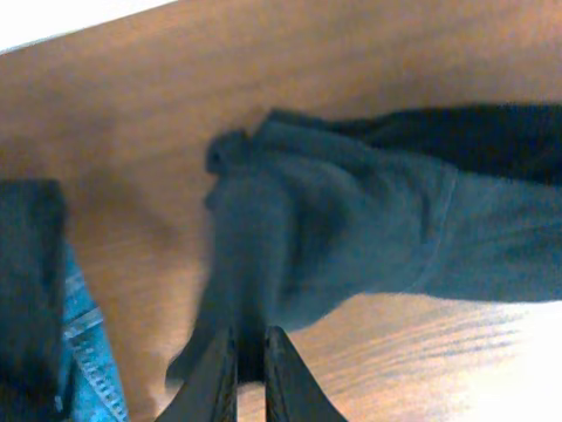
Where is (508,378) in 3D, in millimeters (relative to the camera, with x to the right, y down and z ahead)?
(216, 159, 375)

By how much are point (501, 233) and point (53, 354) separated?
1.343 feet

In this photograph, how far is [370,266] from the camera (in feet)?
1.196

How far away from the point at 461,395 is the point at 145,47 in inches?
18.42

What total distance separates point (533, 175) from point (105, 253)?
423mm

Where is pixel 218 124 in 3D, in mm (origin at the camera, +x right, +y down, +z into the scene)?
(-64, -87, 383)

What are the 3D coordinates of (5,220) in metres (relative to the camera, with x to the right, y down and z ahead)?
(-0.225, 0.008, 0.293)

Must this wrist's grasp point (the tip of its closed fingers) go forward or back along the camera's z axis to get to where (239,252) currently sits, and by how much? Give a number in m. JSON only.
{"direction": "forward", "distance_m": 0.268}

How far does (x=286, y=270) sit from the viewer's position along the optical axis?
36.0 cm

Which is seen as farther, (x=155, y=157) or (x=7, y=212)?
(x=155, y=157)

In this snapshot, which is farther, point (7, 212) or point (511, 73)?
point (511, 73)

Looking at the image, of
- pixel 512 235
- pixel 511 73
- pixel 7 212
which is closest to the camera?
pixel 7 212

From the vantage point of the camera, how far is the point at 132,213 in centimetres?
37.6

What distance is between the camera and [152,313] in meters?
0.370

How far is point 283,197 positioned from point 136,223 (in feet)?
0.498

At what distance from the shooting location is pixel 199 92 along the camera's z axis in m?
0.385

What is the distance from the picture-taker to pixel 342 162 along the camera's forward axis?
0.366 m

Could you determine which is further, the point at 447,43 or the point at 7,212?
the point at 447,43

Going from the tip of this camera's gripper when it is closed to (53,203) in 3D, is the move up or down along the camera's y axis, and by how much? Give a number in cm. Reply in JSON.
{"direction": "up", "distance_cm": 4.0}

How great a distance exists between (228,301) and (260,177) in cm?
12.4

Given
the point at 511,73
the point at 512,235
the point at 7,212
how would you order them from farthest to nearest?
1. the point at 511,73
2. the point at 512,235
3. the point at 7,212

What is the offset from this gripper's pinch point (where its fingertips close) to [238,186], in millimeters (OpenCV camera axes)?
(-34, -57, 267)

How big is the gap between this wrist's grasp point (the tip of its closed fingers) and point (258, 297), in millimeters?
271

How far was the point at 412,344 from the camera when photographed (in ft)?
1.230

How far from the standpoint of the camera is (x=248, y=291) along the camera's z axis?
0.362 m

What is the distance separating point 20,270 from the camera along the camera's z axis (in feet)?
0.957

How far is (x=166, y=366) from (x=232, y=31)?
34.6cm
